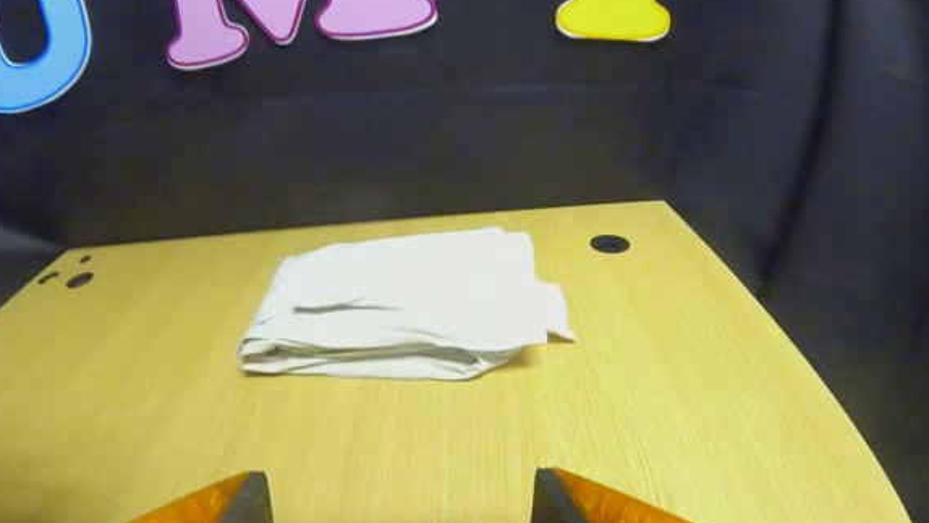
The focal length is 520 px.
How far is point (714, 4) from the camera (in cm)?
55.4
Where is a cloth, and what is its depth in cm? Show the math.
Position in the image: (410, 306)
Endpoints: (250, 327), (562, 294)
Span in the image = √((562 − 250)² + (327 − 294)²) = 314 px
True span ≈ 34.5 cm
Depth = focal length × true span ÷ span in the image = 520 × 34.5 ÷ 314 = 57.1 cm
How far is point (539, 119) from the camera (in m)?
0.70
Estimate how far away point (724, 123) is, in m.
0.68
